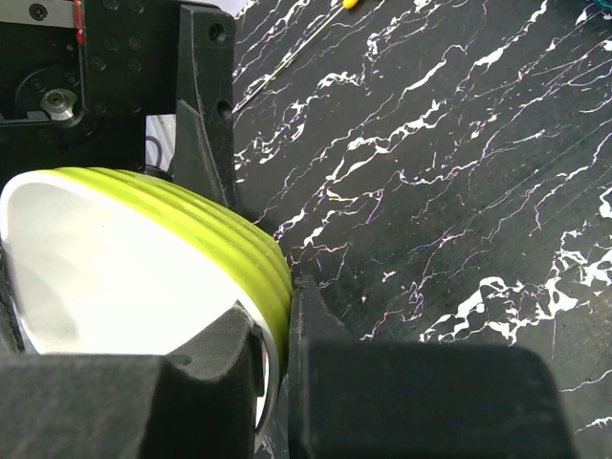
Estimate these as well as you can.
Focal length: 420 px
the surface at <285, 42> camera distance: 59.0 centimetres
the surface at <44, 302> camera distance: 15.1 centimetres
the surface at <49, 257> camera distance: 14.5 centimetres
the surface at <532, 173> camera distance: 37.2 centimetres
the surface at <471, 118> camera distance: 41.5 centimetres
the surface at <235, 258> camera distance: 11.6 centimetres
